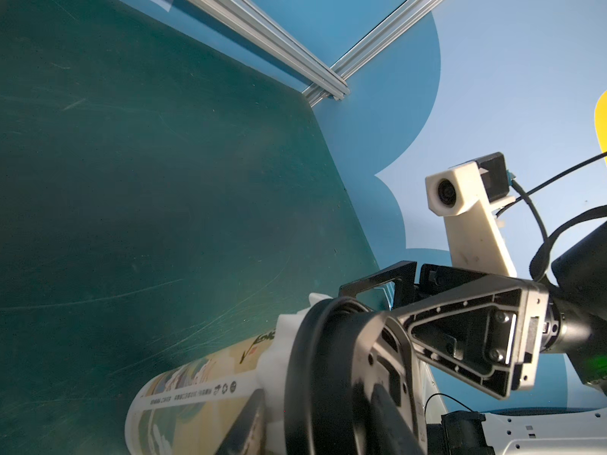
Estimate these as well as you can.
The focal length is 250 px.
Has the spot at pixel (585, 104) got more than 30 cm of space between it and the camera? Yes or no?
yes
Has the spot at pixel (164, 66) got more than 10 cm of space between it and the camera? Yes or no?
yes
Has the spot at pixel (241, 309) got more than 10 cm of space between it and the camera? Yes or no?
yes
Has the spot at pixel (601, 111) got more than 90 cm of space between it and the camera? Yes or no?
no
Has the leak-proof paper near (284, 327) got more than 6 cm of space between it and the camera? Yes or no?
yes
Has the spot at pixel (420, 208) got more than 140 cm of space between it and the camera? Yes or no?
no
